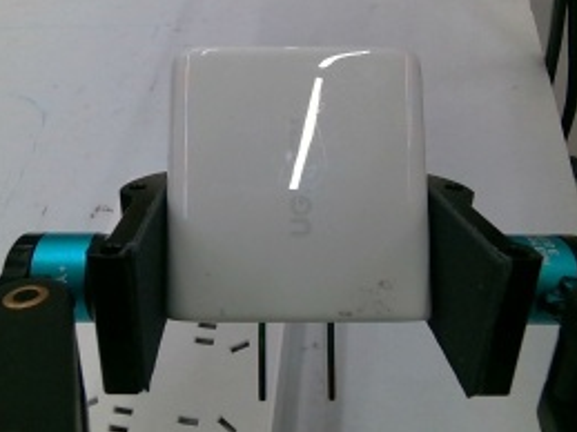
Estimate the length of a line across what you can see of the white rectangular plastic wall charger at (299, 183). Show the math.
True span ≈ 4.7 cm
Edge pixels: (170, 183), (424, 183)
Apparent span = 424 − 170 = 254 px
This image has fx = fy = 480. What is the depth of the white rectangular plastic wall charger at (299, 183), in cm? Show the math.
Distance = focal length × true span / apparent span = 480 × 4.7 / 254 = 8.9 cm
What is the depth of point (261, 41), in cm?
33.9
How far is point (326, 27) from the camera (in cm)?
34.0
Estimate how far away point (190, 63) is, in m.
0.091
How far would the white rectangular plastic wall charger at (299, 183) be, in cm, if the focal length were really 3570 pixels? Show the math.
Distance = focal length × true span / apparent span = 3570 × 4.7 / 254 = 66.1 cm
